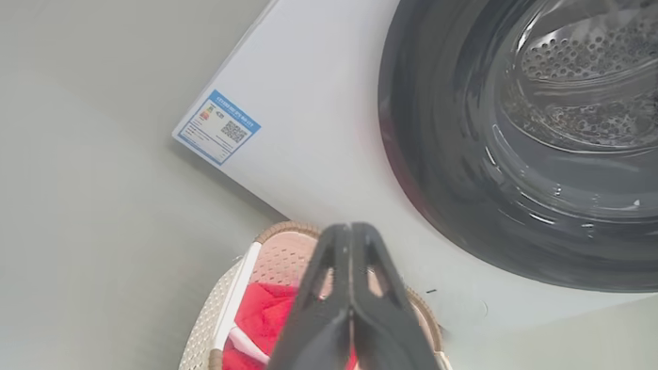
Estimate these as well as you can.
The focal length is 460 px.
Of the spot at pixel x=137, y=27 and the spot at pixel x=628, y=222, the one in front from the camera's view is the spot at pixel x=628, y=222.
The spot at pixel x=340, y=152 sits 22.0 inches from the camera.
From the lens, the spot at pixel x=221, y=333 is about 15.9 inches away.
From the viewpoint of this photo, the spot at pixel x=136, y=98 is 25.6 inches away.
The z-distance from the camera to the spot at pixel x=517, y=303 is 26.9 inches.
